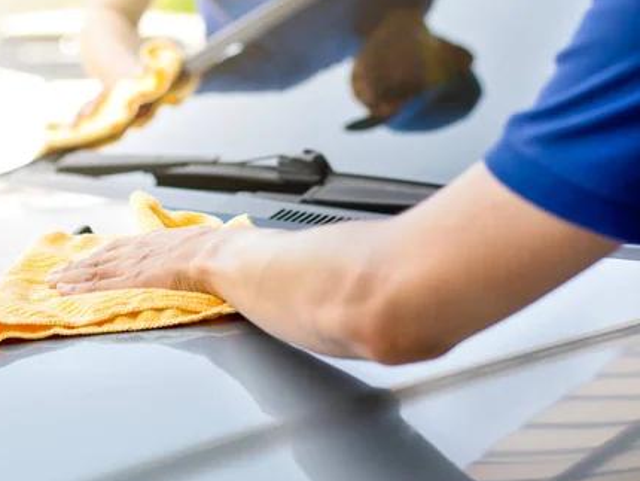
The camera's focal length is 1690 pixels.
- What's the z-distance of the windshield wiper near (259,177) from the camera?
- ~201.6 cm
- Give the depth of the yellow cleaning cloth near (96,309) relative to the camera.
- ~160.5 cm
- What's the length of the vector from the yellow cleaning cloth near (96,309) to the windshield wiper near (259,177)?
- ~46.3 cm
